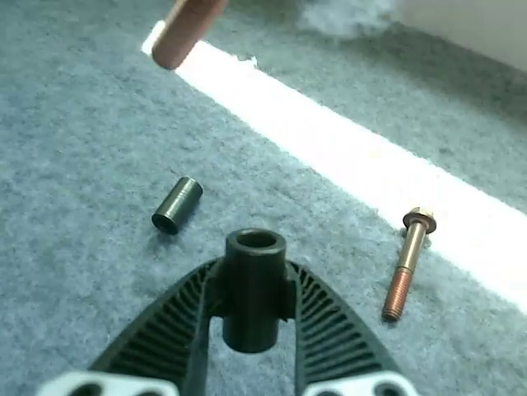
longest extent of the loose sleeve near (177,205):
3.7 centimetres
breadth of the loose sleeve near (177,205):
1.7 centimetres
the loose sleeve near (177,205) → the dark sleeve near (254,301) length:
12.5 centimetres
the dark sleeve near (254,301) or the loose sleeve near (177,205) in front:
the dark sleeve
